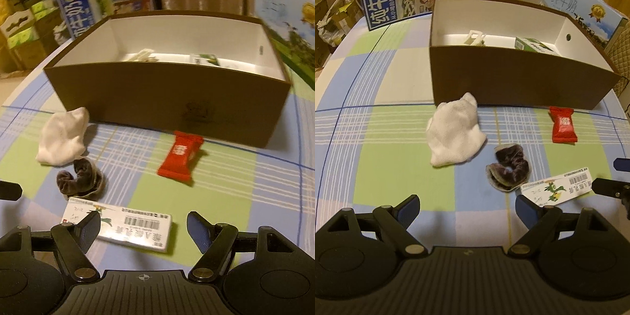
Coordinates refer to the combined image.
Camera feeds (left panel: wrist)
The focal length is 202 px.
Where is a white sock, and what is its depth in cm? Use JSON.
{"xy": [63, 139], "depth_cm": 29.3}
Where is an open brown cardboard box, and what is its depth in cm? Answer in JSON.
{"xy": [171, 96], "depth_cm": 23.8}
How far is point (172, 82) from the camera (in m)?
0.218
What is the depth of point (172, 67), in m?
0.200
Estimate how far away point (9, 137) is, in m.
0.373
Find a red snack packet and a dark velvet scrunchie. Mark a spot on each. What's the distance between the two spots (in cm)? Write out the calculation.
Red snack packet: at (180, 156), depth: about 24.7 cm
Dark velvet scrunchie: at (81, 181), depth: about 24.1 cm
Offset across the image: about 12.7 cm
Depth offset = 24.7 - 24.1 = 0.6 cm
Straight-line distance = sqrt(offset across the image^2 + depth offset^2) = sqrt(12.7^2 + 0.6^2) = 12.7 cm
